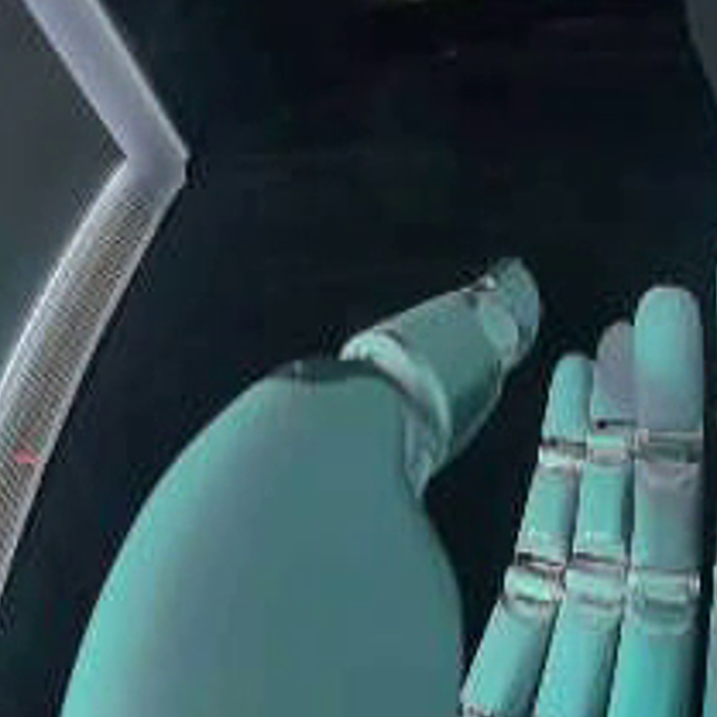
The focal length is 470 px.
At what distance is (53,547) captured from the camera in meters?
0.978

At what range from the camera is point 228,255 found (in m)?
1.139

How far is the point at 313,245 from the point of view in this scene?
1.001 metres

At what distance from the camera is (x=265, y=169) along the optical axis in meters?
1.260

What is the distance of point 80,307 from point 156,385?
0.427 metres

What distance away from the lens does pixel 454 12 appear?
3.793 ft

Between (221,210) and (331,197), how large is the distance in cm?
37.8

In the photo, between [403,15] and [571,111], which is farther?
[403,15]

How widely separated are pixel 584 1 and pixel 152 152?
130.7cm

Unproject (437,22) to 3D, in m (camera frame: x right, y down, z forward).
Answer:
(0.191, -0.760, 1.187)

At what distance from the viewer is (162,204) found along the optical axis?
1457 mm

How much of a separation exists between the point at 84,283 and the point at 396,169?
92.5cm

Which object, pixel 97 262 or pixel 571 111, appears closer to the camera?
pixel 571 111

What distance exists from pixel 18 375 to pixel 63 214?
40.6 centimetres

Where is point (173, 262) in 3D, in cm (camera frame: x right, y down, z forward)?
(-51.6, -22.3, 125.9)

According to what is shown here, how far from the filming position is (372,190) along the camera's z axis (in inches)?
39.62

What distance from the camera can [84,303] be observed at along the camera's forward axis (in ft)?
4.097

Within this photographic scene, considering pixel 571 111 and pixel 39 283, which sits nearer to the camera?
pixel 571 111

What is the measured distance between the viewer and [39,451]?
1.085m

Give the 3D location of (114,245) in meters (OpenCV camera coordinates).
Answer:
(-0.744, -0.294, 1.337)

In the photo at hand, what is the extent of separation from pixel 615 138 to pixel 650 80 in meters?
0.199
